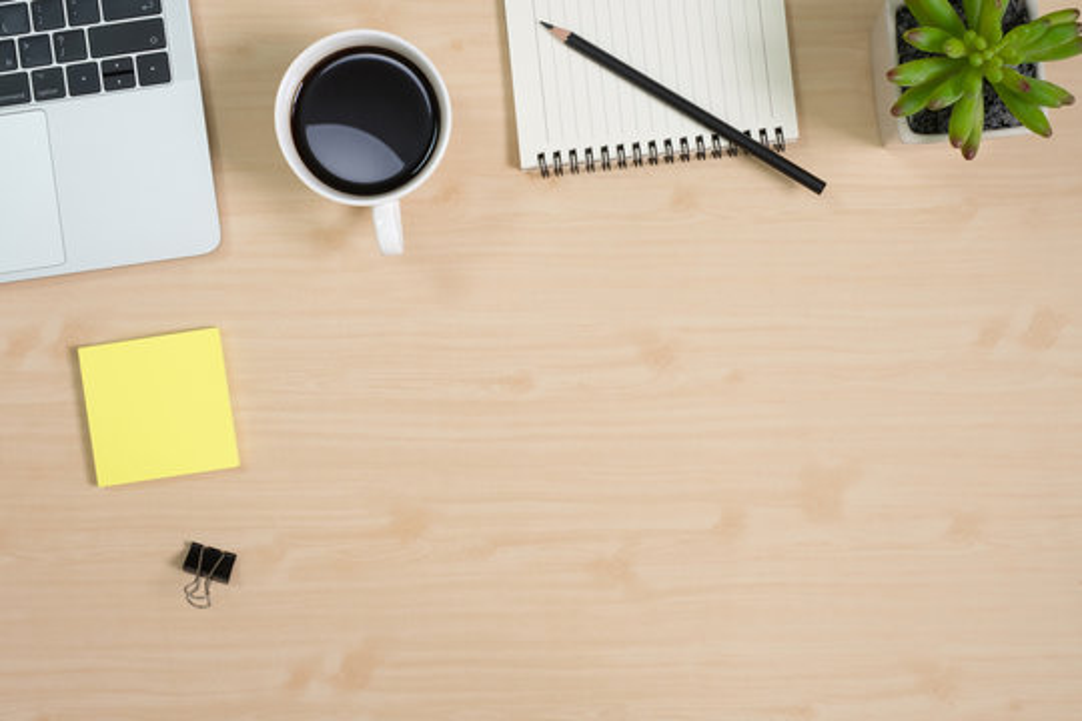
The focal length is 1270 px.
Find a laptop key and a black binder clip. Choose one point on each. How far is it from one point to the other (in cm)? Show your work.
Laptop key: at (127, 39), depth: about 66.7 cm
Black binder clip: at (205, 571), depth: about 67.9 cm
Gap across the image: about 28.4 cm
Depth gap = 67.9 - 66.7 = 1.2 cm
Straight-line distance = sqrt(gap across the image^2 + depth gap^2) = sqrt(28.4^2 + 1.2^2) = 28.4 cm
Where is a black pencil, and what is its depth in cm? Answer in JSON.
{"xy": [688, 109], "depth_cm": 66.4}
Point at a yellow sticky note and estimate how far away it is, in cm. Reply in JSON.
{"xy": [159, 407], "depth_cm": 68.1}
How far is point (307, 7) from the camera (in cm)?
68.7
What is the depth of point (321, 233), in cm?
68.5
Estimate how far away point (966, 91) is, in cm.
60.1
